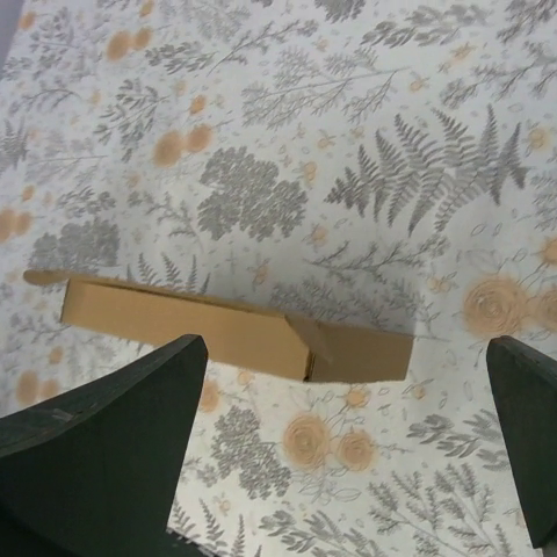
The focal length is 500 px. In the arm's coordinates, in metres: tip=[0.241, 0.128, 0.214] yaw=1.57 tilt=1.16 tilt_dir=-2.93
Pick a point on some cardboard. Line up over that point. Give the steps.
Cardboard: pixel (294, 347)
Going straight down, the gripper lands at: (491, 376)
Gap right in the picture ≈ -0.066 m
Gap up in the picture ≈ 0.010 m
Picture right, in the arm's axes = (cos(yaw), sin(yaw)) = (cos(1.57), sin(1.57)) = (0.001, 1.000)
Picture up, in the arm's axes = (-sin(yaw), cos(yaw)) = (-1.000, 0.001)
Move = gap right * picture right + gap up * picture up = -0.066 * (0.001, 1.000) + 0.010 * (-1.000, 0.001) = (-0.010, -0.066) m
Goal = tip + move = (0.241, 0.128) + (-0.010, -0.066) = (0.231, 0.062) m
Distance to move = sqrt((-0.010)^2 + (-0.066)^2) = 0.067 m
Lined up before moving (within 0.02 m)? 0.067 >= 0.02, so no
